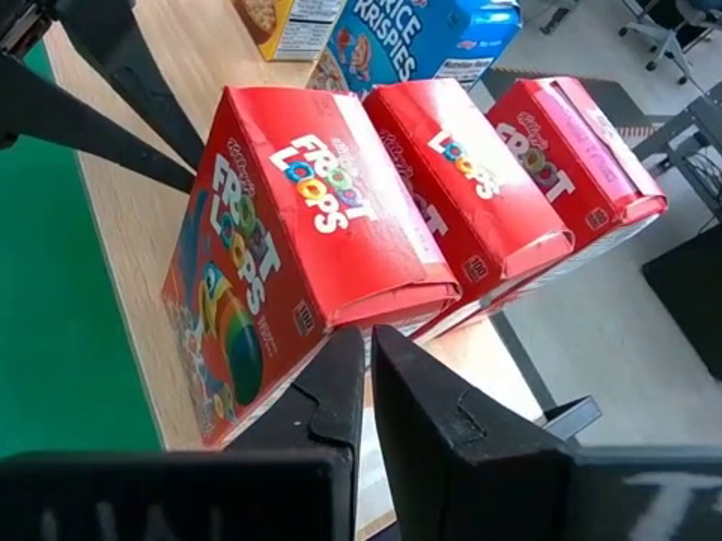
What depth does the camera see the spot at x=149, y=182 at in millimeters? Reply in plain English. About 238 mm from the camera.
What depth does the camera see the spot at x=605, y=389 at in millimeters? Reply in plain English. About 1819 mm from the camera.
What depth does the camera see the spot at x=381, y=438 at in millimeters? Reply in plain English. About 95 mm from the camera.
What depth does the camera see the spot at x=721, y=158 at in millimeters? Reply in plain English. About 2584 mm from the camera.
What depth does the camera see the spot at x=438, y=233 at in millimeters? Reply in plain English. About 151 mm from the camera.
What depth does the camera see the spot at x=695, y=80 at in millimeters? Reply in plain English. About 3751 mm from the camera.
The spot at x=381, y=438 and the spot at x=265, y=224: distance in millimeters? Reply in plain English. Somewhere around 57 mm.
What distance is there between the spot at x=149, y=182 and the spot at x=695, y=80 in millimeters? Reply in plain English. Looks like 4564 mm.
